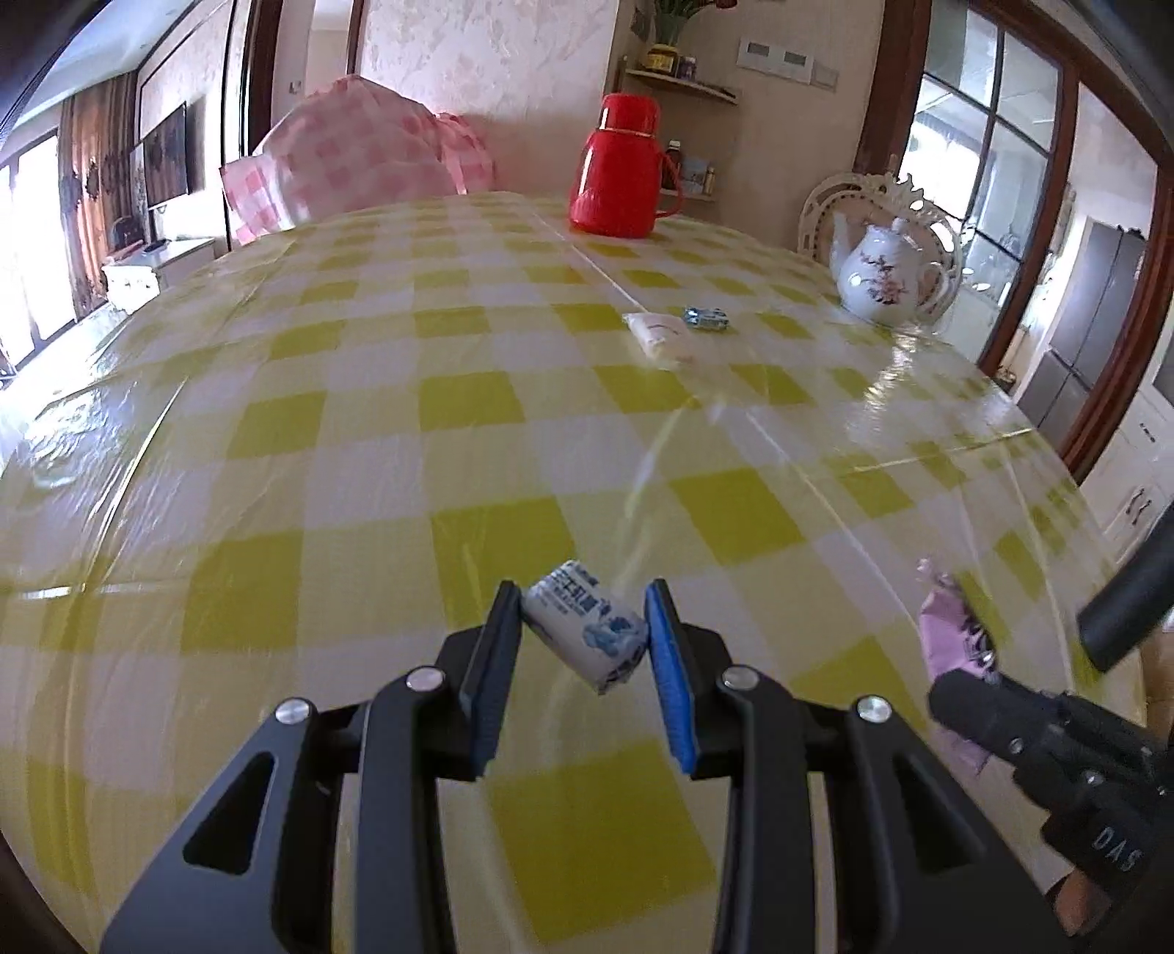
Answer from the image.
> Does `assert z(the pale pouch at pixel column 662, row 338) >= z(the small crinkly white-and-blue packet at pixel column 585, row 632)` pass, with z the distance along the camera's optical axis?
yes
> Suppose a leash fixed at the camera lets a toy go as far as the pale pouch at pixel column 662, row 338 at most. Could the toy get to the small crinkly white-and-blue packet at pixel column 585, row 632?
yes
